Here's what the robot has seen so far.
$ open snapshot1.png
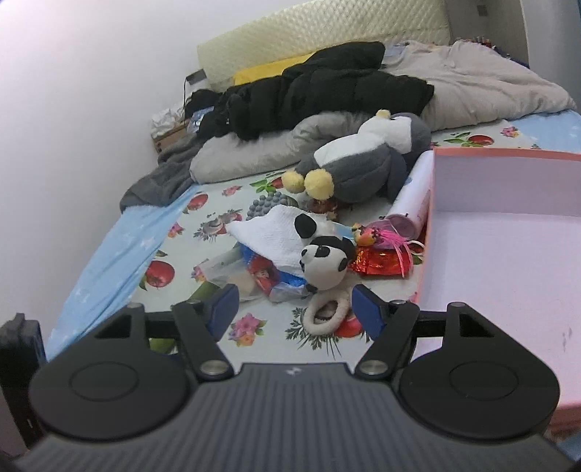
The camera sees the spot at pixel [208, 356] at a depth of 6.7 centimeters.
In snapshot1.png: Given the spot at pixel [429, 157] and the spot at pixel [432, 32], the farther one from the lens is the spot at pixel [432, 32].
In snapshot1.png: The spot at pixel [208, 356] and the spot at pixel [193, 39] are 231.2 centimeters apart.
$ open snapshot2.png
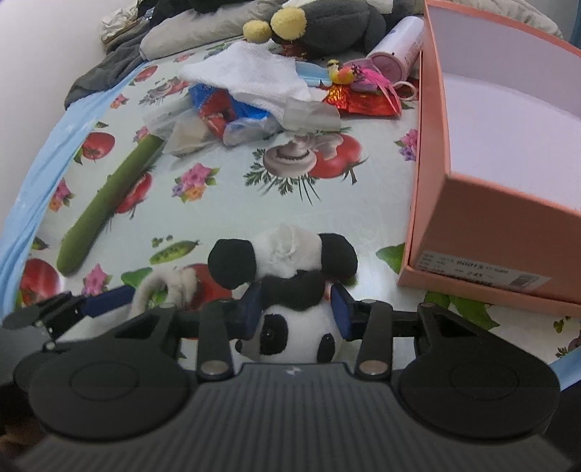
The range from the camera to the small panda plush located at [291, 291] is 14.9 centimeters.
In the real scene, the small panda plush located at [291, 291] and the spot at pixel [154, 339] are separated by 8.9 centimeters, point to point.
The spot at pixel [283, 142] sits 29.1 centimeters from the camera.
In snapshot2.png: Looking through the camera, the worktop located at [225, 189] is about 27.6 centimeters away.
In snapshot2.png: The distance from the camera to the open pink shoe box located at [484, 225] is 9.9 centimeters.
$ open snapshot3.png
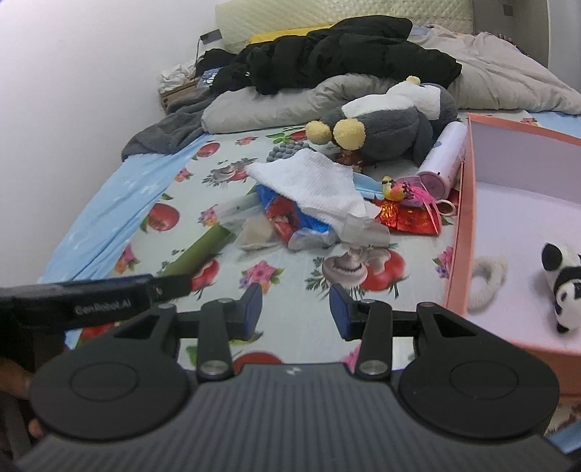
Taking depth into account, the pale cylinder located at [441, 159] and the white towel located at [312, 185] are 20.2 centimeters apart.
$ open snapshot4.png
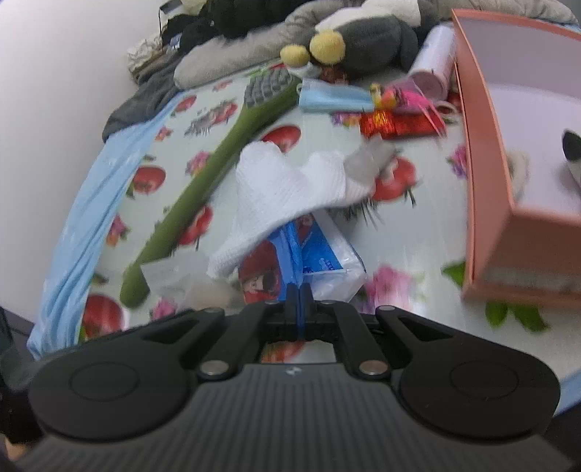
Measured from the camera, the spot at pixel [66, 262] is 47.4 centimeters away.
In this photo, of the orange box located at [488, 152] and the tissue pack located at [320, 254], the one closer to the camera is the orange box.
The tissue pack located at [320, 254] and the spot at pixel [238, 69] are 59.0 centimeters apart.
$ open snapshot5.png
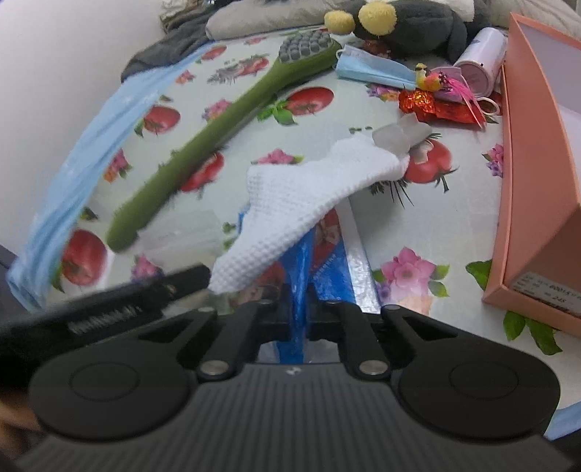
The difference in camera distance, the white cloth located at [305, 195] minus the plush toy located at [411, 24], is -8.7 centimeters.
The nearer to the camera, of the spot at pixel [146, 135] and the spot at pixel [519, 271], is the spot at pixel [519, 271].
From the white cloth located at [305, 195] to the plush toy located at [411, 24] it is 30.4 centimeters.
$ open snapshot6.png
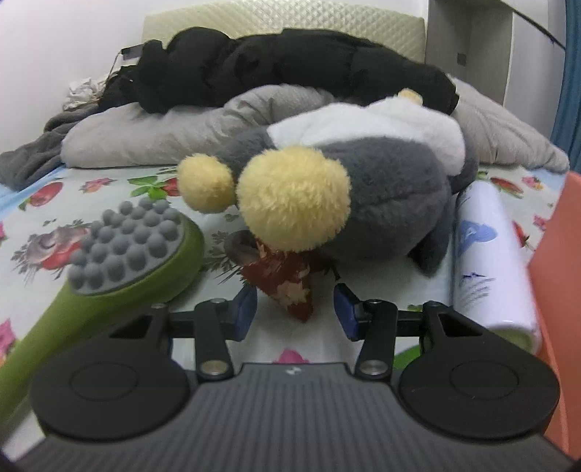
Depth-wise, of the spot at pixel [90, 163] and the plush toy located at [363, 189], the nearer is the plush toy located at [363, 189].
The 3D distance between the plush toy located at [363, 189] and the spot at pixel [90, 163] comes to 46.8 centimeters.
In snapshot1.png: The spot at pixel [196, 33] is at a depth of 157.2 centimeters.
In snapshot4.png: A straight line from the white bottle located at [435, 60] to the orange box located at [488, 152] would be 23.8 centimeters long.
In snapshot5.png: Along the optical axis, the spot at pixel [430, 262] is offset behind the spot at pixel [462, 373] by 13.6 centimeters.
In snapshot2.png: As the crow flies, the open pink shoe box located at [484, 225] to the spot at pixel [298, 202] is 17.1 centimeters.
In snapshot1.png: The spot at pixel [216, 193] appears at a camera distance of 71.0 centimeters.
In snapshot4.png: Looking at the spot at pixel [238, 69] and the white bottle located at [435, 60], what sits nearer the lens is the white bottle located at [435, 60].
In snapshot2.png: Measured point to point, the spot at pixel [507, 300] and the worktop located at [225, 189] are 27.8 centimeters apart.
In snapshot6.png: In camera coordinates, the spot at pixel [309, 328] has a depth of 17.1 centimeters.
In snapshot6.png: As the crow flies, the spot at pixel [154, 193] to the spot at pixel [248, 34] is 151.9 centimeters.
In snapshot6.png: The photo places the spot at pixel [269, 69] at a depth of 36.2 centimeters.
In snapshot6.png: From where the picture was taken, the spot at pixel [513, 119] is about 59.5 centimeters away.
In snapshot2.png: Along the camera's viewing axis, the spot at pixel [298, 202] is 24.8 centimeters out.
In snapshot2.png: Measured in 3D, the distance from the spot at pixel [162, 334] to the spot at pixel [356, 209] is 19.2 centimeters.
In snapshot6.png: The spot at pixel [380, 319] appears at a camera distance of 8.9 centimeters.
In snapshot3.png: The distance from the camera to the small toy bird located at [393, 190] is 35.7 centimeters.
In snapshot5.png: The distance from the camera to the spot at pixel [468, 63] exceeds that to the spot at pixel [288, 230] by 7.5 centimeters.
